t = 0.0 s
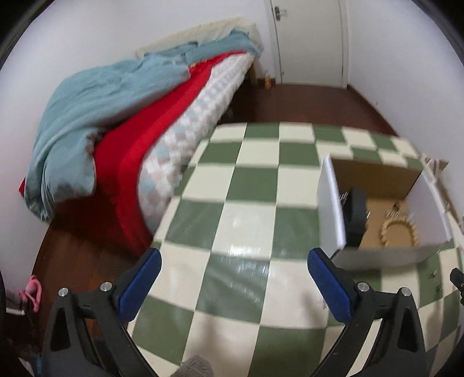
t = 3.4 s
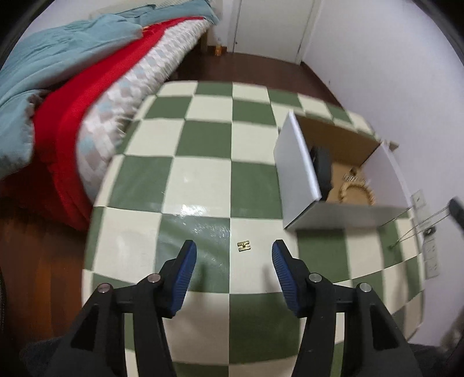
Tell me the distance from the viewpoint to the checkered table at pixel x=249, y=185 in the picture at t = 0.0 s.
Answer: 28.0 cm.
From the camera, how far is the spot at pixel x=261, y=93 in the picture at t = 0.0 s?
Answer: 166.8 cm.
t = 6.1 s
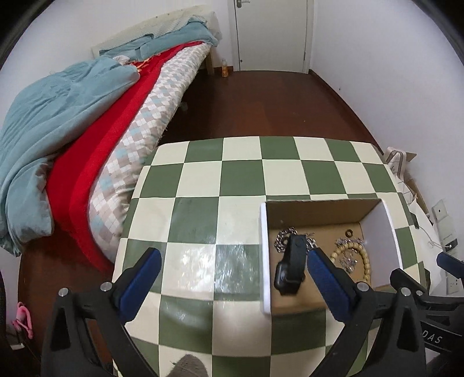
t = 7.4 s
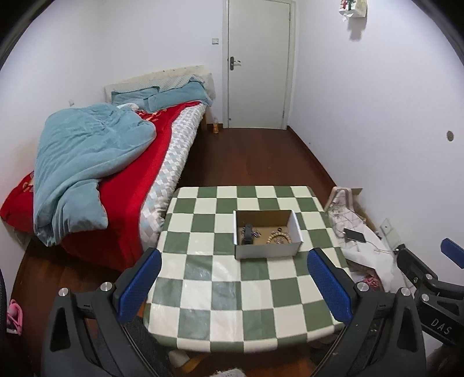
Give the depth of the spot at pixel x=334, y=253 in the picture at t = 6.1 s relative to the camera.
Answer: 21.6 cm.
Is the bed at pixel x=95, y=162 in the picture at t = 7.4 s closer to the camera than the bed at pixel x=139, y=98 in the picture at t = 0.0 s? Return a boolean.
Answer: False
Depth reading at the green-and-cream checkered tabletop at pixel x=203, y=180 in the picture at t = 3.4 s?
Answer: 21.1 cm.
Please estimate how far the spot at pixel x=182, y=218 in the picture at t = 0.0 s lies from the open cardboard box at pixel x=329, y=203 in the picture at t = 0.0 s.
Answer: 20.3 cm.
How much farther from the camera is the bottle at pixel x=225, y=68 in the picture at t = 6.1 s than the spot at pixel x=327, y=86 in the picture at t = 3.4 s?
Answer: 29.7 cm.
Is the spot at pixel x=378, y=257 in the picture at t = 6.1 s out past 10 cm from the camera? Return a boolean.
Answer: True
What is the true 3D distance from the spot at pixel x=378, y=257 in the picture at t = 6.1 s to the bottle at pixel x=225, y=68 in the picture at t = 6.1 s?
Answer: 210.2 cm.
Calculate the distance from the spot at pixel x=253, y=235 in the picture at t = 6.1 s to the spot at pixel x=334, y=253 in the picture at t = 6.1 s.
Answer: 12.4 cm.
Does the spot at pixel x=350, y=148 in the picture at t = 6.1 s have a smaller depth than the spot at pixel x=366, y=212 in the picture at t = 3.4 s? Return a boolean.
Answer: False
